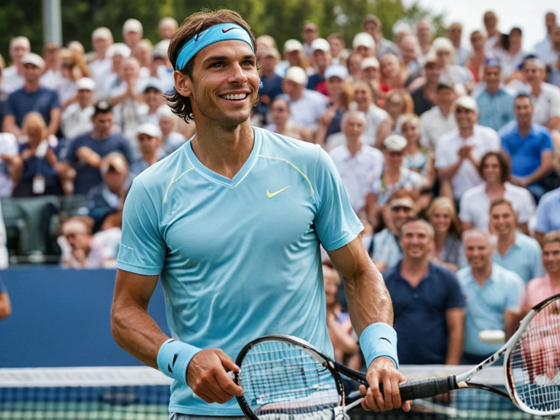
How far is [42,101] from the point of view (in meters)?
11.8

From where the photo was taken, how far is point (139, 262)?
10.8 feet

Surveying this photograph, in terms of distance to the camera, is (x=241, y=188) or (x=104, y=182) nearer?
(x=241, y=188)

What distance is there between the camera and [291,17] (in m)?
41.4

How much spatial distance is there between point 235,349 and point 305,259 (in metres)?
0.37

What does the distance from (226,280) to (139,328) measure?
1.05ft

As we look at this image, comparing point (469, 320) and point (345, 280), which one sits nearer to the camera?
point (345, 280)

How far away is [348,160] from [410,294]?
2543 mm

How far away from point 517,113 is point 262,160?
6932mm

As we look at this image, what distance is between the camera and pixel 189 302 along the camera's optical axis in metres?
3.32

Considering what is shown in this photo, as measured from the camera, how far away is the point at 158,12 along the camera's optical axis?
33.2 meters

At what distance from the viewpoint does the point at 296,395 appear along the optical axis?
3.33 meters

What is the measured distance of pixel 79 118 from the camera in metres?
11.4

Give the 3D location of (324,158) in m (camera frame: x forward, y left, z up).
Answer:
(3.38, -0.15, 0.17)

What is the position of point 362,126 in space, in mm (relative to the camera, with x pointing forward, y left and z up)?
(9930, -800, 806)

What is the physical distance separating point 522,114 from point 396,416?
3488 millimetres

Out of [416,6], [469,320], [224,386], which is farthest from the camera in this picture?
[416,6]

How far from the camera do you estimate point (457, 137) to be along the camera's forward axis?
9.85m

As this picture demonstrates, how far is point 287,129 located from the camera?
10.6 m

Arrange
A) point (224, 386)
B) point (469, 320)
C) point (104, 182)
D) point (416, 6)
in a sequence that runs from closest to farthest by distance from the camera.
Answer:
point (224, 386), point (469, 320), point (104, 182), point (416, 6)

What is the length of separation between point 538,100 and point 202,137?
25.5ft

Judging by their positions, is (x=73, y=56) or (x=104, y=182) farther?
(x=73, y=56)

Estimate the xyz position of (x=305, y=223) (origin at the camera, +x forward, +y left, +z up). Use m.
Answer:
(3.29, -0.08, -0.04)
